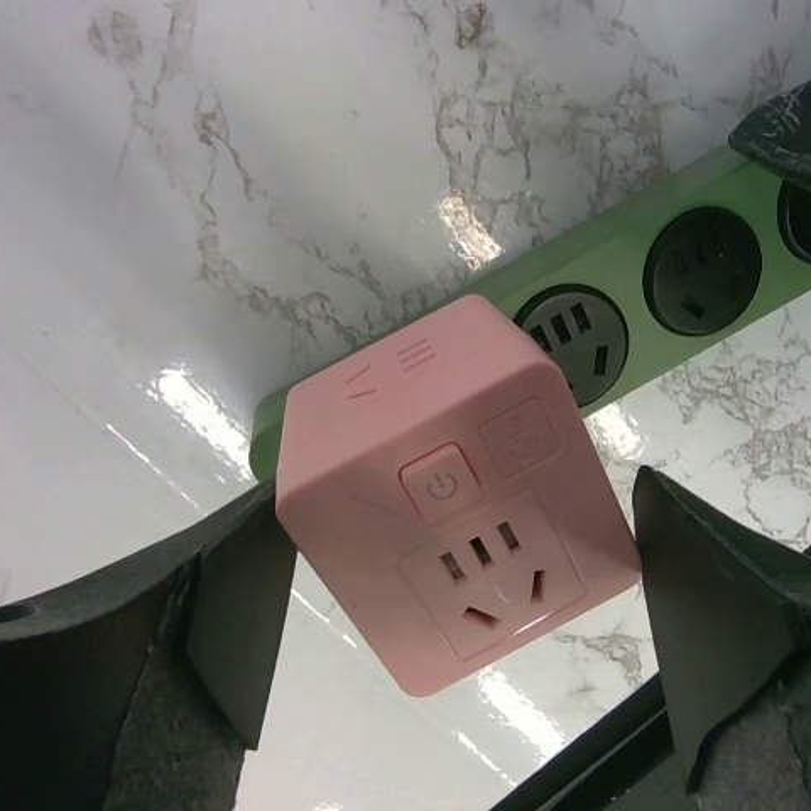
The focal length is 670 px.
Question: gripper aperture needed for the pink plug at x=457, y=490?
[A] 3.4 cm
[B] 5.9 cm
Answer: B

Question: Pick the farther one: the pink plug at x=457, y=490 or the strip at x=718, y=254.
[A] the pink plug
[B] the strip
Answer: B

